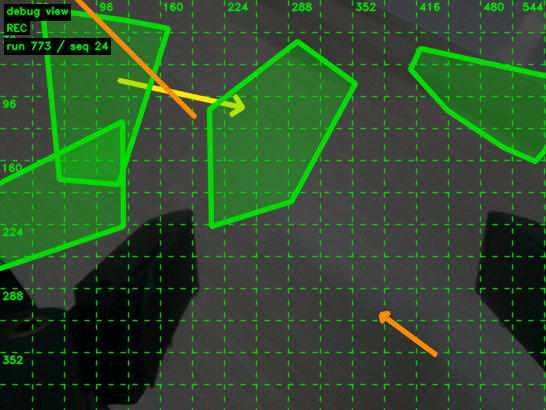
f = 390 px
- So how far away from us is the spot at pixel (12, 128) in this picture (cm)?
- Around 19.8 centimeters.
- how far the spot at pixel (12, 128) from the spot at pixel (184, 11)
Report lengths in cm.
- Around 11.0 centimeters.
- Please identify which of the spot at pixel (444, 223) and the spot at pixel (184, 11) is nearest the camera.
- The spot at pixel (444, 223).
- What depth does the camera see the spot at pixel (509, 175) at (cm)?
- Around 15.0 centimeters.
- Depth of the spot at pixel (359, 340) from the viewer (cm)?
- Around 13.0 centimeters.
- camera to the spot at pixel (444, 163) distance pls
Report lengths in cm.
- Around 15.7 centimeters.
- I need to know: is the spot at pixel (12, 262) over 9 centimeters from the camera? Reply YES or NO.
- YES.
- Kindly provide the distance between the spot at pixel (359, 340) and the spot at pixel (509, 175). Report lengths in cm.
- Around 9.2 centimeters.
